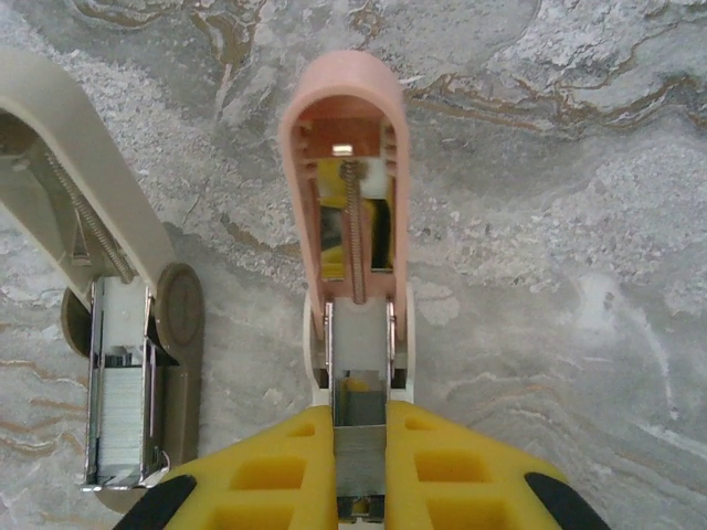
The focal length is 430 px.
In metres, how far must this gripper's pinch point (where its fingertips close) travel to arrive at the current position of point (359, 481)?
0.017

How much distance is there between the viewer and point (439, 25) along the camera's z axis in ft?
0.494

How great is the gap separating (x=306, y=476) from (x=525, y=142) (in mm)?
120

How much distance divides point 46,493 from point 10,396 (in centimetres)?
3.1

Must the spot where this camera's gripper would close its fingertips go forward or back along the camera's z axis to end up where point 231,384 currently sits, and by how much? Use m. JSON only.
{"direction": "forward", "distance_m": 0.033}

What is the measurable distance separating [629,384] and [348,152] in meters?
0.105

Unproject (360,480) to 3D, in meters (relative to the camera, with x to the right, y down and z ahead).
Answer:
(0.001, 0.051, 0.101)

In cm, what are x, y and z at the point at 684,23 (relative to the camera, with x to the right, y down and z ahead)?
(11.1, -8.2, 14.5)

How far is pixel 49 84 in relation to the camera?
76 mm

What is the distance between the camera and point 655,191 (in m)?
0.132

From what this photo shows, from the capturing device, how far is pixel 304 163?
0.075 m

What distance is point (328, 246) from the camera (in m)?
0.093

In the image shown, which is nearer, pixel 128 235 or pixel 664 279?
pixel 128 235

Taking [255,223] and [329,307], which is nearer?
[329,307]

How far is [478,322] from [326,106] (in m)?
0.082

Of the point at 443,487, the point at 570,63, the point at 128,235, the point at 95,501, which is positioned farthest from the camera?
the point at 570,63

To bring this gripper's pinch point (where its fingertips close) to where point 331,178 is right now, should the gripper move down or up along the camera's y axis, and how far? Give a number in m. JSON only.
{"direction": "up", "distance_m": 0.051}

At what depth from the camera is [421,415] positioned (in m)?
0.085

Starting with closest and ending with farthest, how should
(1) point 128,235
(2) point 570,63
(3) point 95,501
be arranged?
(1) point 128,235 < (3) point 95,501 < (2) point 570,63

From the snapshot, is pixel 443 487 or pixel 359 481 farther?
pixel 359 481

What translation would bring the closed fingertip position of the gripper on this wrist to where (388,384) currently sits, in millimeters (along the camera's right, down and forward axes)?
(7, -8, 7)

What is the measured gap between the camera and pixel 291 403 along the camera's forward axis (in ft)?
0.408

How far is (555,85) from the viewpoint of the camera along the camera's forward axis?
0.467 ft

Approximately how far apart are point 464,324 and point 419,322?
13 mm

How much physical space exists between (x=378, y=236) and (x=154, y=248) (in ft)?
0.188

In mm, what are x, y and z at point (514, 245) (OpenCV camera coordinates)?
(48, -6, 131)

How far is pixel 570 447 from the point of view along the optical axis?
0.384 feet
